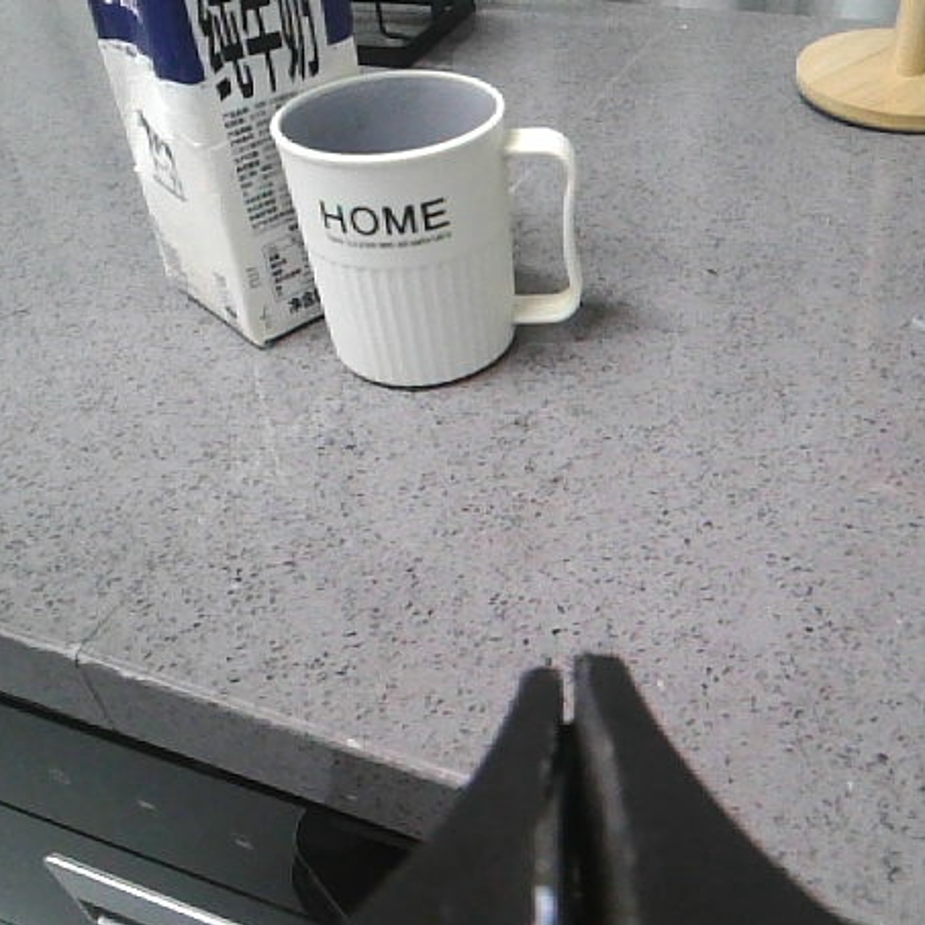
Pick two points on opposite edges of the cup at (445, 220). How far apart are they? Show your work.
True size: about 11.5 cm
Endpoints: (402, 73), (487, 364)
Size in the image = sqrt((487 - 402)^2 + (364 - 73)^2) = 303 px
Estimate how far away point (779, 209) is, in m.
0.49
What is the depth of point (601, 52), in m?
0.67
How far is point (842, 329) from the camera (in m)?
0.41
